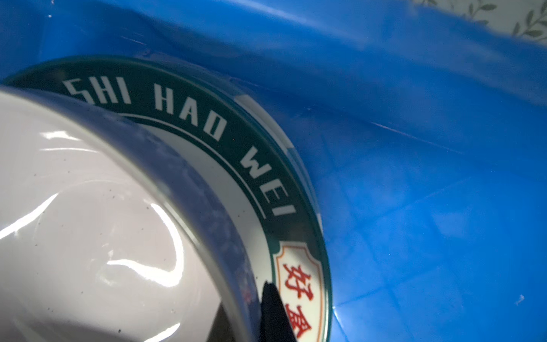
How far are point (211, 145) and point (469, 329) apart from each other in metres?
0.18

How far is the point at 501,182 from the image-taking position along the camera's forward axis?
0.501 feet

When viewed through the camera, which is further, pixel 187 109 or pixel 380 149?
pixel 380 149

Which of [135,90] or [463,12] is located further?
[463,12]

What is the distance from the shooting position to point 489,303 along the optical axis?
16.4 cm

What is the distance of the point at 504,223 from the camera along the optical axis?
0.16 meters

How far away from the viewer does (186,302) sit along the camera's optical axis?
0.402 ft

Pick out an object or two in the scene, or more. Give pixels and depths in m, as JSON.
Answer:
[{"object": "lettered plate", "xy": [256, 166], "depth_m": 0.111}]

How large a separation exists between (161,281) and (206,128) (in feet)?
0.24

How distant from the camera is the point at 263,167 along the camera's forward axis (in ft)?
0.36

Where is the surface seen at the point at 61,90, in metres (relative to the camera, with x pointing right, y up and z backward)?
(-0.094, 0.033, -0.103)

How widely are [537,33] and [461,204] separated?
0.09 m

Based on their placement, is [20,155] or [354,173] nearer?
[20,155]

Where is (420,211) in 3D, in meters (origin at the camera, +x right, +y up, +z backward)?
(0.083, -0.021, -0.156)

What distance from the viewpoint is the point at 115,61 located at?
9.8 centimetres

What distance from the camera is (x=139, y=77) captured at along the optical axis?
101 mm

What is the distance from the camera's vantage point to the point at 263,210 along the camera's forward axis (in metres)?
0.12

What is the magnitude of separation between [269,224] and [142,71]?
83 mm
